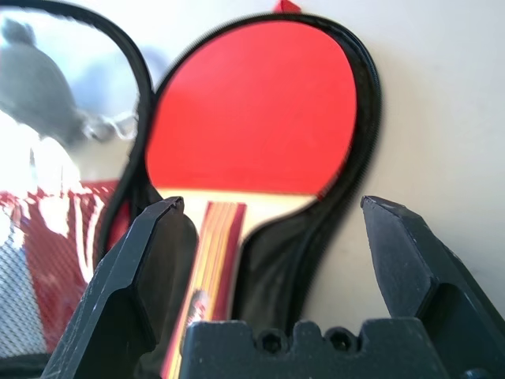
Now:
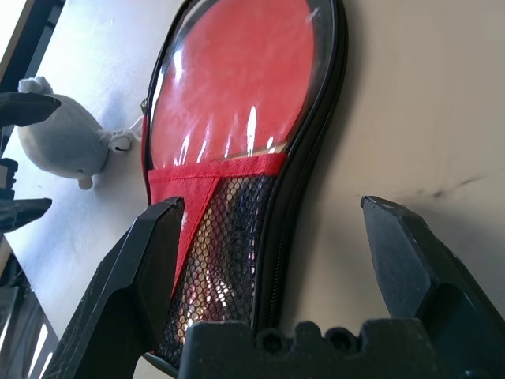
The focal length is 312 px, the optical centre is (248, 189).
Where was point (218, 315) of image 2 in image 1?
hidden
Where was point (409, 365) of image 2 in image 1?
on the gripper
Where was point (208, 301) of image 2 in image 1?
hidden
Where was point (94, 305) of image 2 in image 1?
on the gripper
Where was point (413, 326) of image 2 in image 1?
on the gripper
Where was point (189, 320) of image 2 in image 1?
hidden
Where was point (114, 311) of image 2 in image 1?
on the gripper
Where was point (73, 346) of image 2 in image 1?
on the gripper
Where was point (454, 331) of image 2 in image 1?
on the gripper
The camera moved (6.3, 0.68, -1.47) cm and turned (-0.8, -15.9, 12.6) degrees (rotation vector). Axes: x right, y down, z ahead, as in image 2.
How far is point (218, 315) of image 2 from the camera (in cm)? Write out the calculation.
Match in image 1: hidden, so can't triangulate
Estimated depth ≈ 16.3 cm
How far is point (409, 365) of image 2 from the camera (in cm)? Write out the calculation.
Match in image 1: it moves with the camera, so can't triangulate
Estimated depth ≈ 5.4 cm
